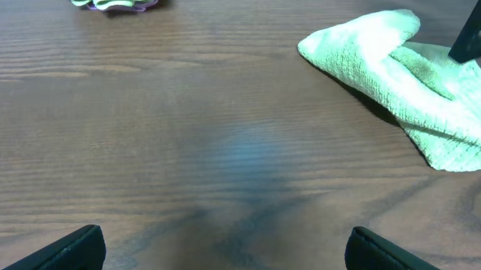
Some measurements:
How far forward until the jaws are level with the cloth at (404,72)?
A. 152mm
B. 231mm

B

Going by the picture from the wrist, should the gripper shift up or shift down to point at the cloth at (404,72)?
A. down
B. up

B

Which way must you shift to be aligned with the cloth at (404,72): left or right?
A. left
B. right

B

